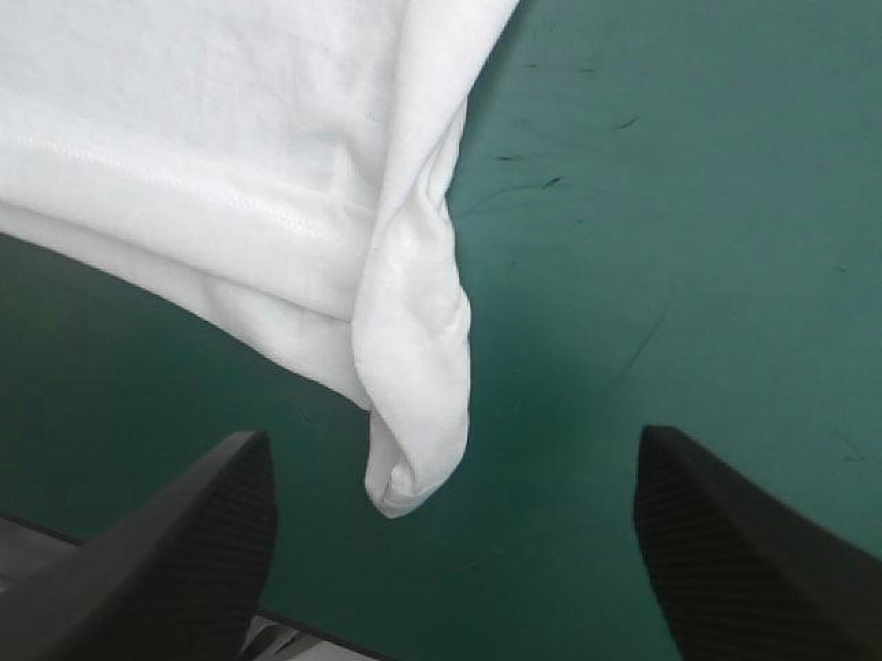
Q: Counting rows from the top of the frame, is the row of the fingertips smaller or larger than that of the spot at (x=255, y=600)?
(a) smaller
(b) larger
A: (a)
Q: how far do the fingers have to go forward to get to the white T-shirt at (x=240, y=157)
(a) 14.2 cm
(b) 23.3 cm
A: (a)
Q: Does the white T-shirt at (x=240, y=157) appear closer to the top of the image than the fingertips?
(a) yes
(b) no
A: (a)
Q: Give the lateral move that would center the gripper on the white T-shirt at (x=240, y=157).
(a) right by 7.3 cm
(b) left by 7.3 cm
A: (b)
